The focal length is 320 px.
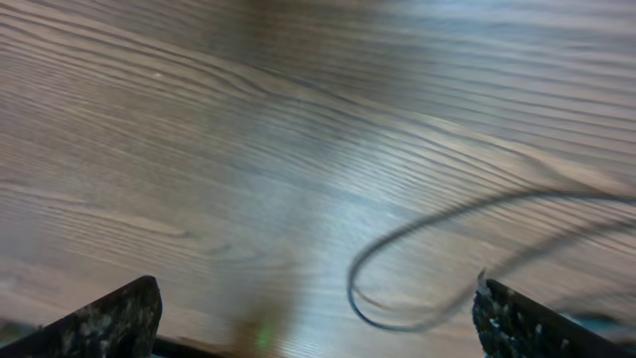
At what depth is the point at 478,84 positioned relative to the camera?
18.7 cm

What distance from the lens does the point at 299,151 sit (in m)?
0.231

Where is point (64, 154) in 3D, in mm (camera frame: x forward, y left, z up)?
(271, 216, 21)

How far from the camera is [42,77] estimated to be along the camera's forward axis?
9.21 inches

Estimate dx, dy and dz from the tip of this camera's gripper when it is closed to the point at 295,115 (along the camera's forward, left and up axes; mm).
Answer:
(121, 15, 76)

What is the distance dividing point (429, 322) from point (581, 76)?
0.239m

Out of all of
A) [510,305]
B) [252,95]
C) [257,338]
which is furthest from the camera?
[257,338]

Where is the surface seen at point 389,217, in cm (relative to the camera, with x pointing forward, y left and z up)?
(24.9, -5.4, -2.9)

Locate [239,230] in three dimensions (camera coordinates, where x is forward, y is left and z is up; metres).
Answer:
(0.284, 0.069, -0.045)

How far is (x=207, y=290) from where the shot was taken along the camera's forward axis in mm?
340

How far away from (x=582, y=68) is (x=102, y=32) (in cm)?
28.8

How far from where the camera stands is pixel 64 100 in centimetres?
24.2

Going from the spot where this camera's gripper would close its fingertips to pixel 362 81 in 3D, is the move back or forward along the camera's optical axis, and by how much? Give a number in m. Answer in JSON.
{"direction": "forward", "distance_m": 0.102}

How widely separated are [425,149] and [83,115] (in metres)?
0.256

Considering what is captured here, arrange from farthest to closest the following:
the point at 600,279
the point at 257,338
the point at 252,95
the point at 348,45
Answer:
the point at 257,338
the point at 600,279
the point at 252,95
the point at 348,45

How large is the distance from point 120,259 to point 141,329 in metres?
0.299

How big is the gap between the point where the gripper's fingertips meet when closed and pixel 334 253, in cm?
18.6

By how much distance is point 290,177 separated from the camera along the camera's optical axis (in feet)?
0.802

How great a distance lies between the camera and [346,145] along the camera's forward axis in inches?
8.75

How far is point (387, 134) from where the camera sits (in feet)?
0.700

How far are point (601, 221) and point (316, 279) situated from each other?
22.4 centimetres

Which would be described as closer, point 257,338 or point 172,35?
point 172,35

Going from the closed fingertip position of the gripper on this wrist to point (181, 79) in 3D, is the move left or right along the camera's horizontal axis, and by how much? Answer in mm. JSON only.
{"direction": "left", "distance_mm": 92}

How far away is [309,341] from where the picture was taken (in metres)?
0.360

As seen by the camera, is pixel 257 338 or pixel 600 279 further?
pixel 257 338

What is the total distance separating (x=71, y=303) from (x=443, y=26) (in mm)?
506

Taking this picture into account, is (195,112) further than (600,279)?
No
